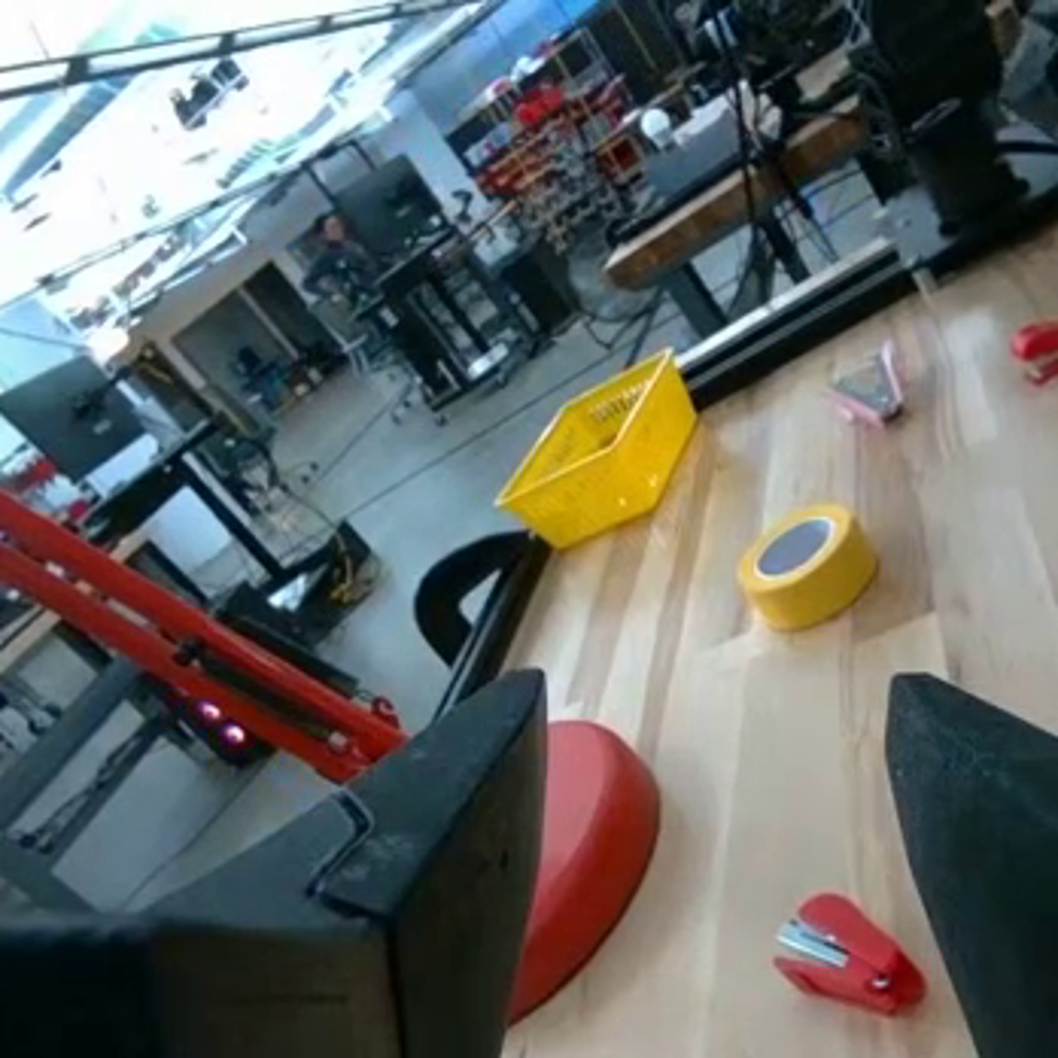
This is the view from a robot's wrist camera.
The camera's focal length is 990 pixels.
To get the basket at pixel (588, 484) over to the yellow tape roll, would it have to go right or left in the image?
Right.
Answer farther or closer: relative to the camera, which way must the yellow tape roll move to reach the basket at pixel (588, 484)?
Farther.
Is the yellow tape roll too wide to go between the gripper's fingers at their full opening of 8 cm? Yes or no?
No.
